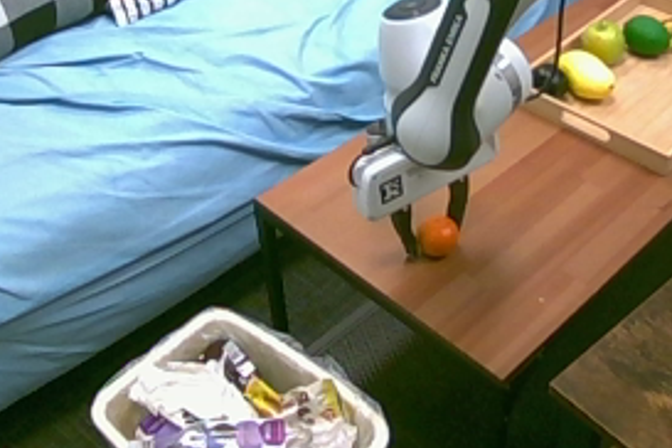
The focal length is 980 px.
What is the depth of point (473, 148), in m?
0.991
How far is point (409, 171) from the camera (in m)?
1.164
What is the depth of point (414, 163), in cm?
116.1
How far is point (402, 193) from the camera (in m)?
1.168
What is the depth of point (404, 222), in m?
1.201
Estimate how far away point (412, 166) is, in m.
1.164
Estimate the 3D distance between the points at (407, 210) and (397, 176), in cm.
6.1
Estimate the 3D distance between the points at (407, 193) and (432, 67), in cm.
17.7
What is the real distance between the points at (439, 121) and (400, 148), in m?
0.173
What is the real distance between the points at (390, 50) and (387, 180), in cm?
16.8
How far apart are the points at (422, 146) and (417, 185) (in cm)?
18.1
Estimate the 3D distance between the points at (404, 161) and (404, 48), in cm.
15.4
